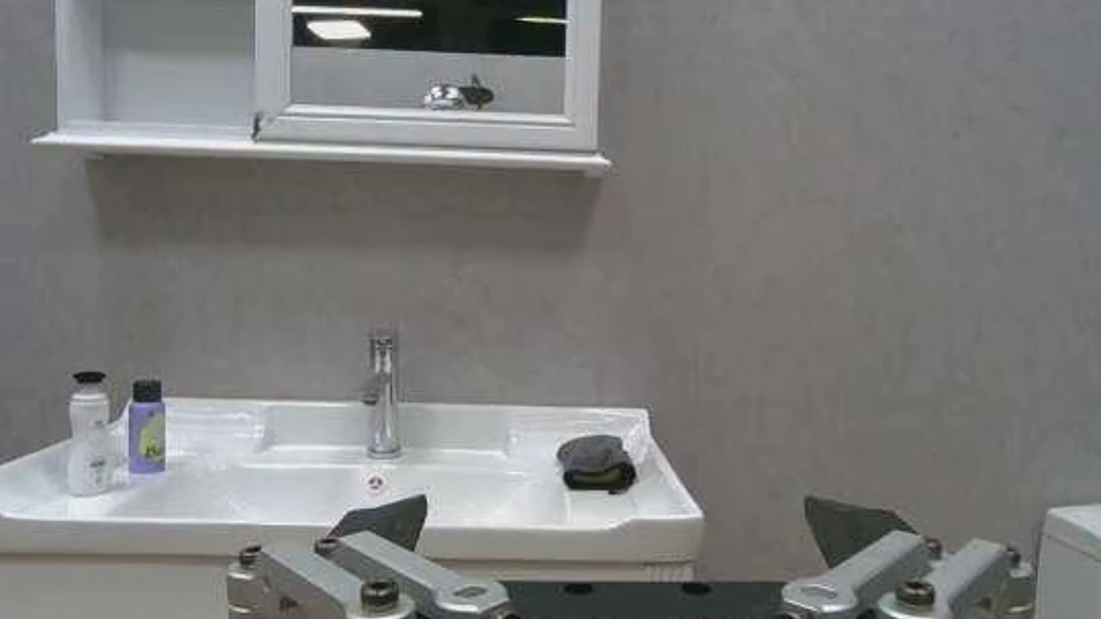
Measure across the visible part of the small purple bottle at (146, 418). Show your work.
True size ~ 12.7 cm
Edge pixels: (146, 378), (146, 474)
Size in pixels = 474 - 378 = 96 px
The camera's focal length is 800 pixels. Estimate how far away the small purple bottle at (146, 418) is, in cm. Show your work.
Depth = focal length * true size / size in pixels = 800 * 12.7 / 96 = 105.8 cm
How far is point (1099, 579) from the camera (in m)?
1.182
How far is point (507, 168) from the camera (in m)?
1.218
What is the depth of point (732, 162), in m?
1.236
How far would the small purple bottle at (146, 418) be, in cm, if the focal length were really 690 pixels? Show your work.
Depth = focal length * true size / size in pixels = 690 * 12.7 / 96 = 91.3 cm
